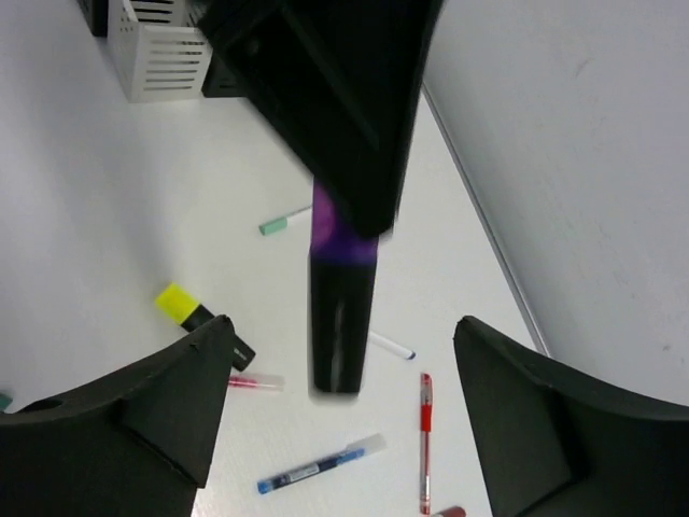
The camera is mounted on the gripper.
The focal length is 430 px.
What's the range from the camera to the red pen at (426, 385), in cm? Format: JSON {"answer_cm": 50.7}
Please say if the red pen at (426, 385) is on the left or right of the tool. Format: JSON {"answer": "right"}
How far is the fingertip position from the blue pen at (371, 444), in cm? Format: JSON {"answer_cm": 34.8}
